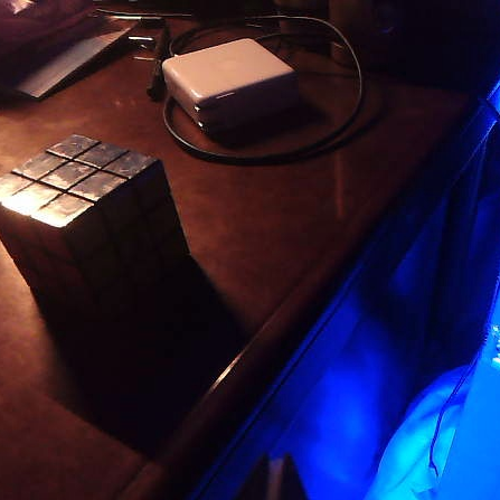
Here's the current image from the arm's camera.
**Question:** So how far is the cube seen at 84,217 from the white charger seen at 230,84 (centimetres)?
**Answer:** 18.8

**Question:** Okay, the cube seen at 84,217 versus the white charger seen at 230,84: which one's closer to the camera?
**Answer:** cube

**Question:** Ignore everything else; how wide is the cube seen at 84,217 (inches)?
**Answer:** 3.2

